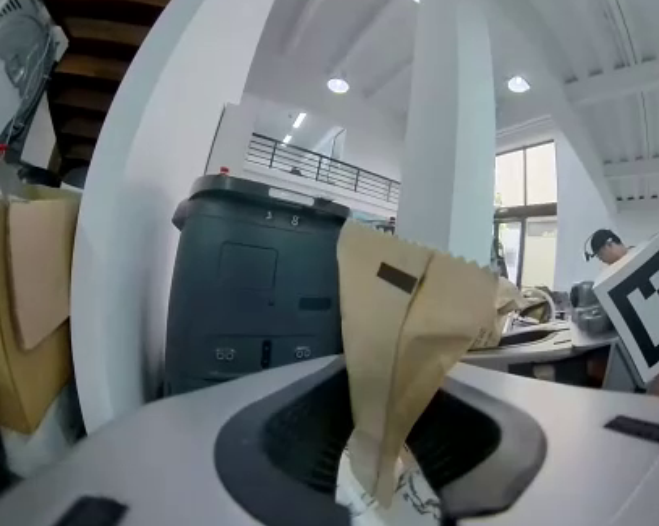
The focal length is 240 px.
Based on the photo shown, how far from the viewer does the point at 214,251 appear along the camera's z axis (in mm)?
643

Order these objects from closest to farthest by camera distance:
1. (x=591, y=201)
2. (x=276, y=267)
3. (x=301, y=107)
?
(x=276, y=267), (x=591, y=201), (x=301, y=107)

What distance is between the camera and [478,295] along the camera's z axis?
0.195 ft

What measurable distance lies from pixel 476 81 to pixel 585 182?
16.650 feet

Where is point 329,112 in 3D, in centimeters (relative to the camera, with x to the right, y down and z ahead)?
(-9.5, -356.2, 517.5)

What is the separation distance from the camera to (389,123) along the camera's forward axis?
5687 mm

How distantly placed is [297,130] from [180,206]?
18.535 feet

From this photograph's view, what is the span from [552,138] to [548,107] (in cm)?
398.3

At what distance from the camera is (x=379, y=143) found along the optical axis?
5.774m

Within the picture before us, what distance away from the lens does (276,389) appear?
3.18 inches

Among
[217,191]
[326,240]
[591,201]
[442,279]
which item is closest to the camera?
[442,279]

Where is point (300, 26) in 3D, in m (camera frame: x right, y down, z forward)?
(-0.732, -4.334, 3.370)

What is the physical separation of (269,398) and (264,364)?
0.714 m

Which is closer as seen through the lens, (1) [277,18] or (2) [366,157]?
(1) [277,18]

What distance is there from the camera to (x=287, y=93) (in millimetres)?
4706

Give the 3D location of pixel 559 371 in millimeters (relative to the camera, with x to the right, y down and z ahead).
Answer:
(141, 75, 110)

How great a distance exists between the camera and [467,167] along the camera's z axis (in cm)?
56.4

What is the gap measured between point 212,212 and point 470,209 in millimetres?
701

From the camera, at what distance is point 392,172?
6079 millimetres

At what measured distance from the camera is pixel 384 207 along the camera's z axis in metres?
6.295

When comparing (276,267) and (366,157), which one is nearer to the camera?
(276,267)

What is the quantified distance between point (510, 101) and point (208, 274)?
19.042ft

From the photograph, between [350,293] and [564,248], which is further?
[564,248]
